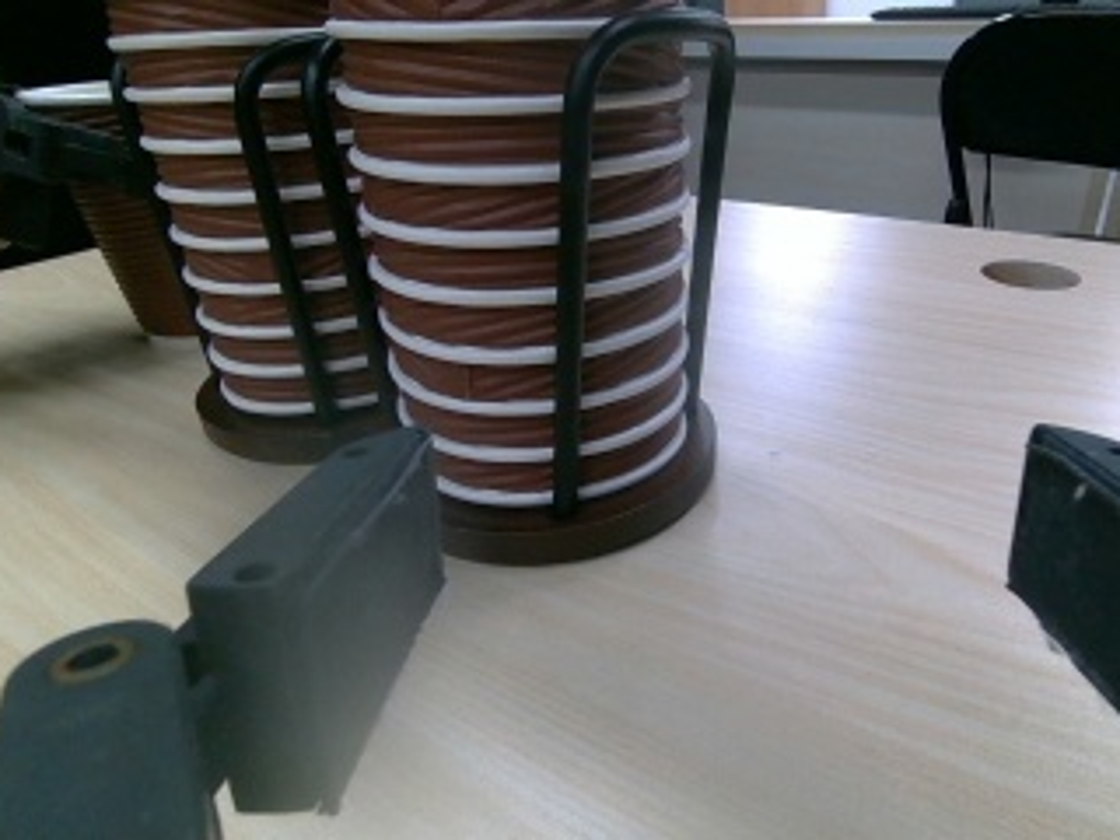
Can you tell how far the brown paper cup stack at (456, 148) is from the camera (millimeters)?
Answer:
It's roughly 165mm from the lens.
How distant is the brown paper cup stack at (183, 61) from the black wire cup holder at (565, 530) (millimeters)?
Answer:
They're about 167mm apart.
